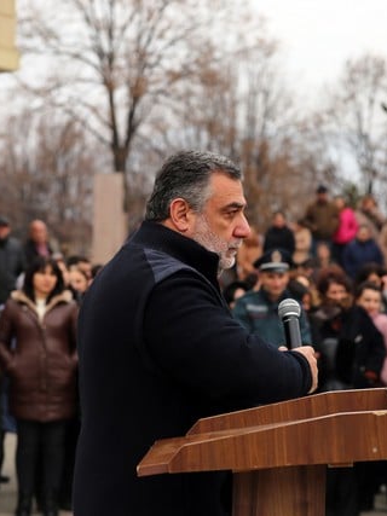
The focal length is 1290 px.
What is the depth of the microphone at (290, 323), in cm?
381.8
